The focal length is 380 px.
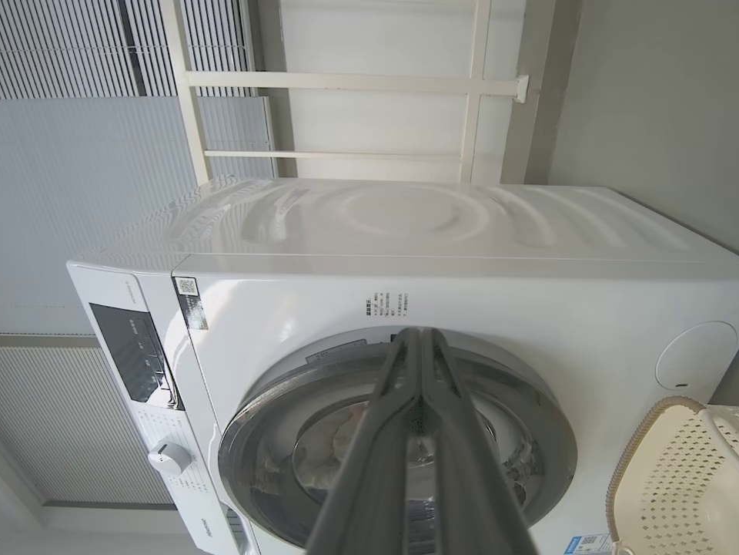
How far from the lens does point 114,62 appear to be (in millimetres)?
1098

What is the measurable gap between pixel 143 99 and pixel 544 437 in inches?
51.43

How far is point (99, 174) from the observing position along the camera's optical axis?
4.059 ft

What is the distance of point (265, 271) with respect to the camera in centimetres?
40.5

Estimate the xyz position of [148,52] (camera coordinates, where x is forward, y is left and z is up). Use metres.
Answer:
(1.081, 0.612, 0.625)

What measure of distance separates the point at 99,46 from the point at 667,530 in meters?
1.638

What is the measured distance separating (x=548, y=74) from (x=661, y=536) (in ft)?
3.077

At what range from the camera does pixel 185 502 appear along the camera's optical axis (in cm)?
63.8

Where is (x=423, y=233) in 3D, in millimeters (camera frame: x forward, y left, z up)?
(479, -71, 56)

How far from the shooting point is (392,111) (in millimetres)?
1069

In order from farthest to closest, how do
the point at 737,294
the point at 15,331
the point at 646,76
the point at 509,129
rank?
the point at 15,331 > the point at 509,129 > the point at 646,76 > the point at 737,294

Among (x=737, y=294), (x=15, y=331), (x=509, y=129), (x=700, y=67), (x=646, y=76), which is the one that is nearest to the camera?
(x=737, y=294)

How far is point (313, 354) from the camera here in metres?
0.418

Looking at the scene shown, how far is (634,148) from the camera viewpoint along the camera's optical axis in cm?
62.5

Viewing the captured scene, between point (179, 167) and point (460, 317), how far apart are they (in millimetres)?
1115

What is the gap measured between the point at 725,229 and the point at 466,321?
1.231 feet

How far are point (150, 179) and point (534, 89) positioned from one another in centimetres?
115.4

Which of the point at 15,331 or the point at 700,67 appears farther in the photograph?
the point at 15,331

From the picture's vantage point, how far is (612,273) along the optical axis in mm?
372

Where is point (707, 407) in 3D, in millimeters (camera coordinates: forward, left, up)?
(339, -344, -133)

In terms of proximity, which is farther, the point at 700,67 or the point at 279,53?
the point at 279,53

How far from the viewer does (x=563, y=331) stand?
39.8 cm

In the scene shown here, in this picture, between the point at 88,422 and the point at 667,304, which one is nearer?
the point at 667,304
